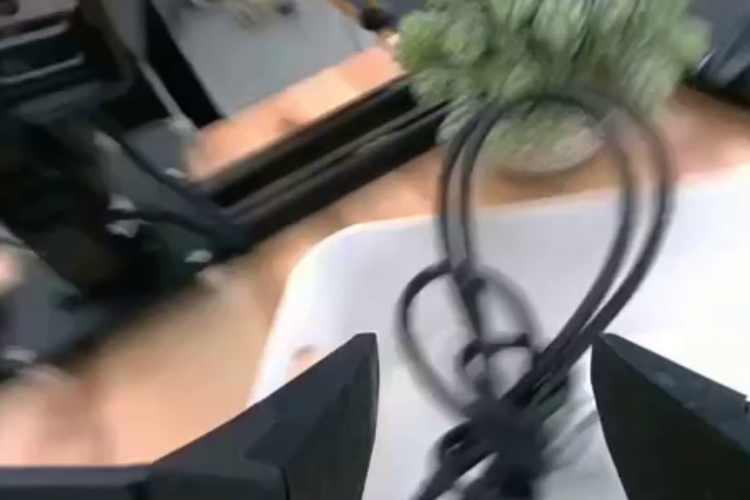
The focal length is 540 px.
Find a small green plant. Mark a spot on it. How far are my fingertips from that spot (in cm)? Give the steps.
Where the fingertips would meet: at (493, 352), depth ≈ 10.9 cm
Small green plant: at (532, 24), depth ≈ 21.9 cm
Forward = object depth - fingertip depth = 21.9 - 10.9 = 11.0 cm
Right of the fingertips ≈ 2.7 cm
Down from the fingertips ≈ -11.5 cm
Straight-line distance = √(forward² + right² + down²) = √(11.0² + 2.7² + (-11.5)²) = 16.1 cm
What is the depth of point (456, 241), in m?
0.20
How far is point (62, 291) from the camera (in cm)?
31.9
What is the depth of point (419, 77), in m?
0.27
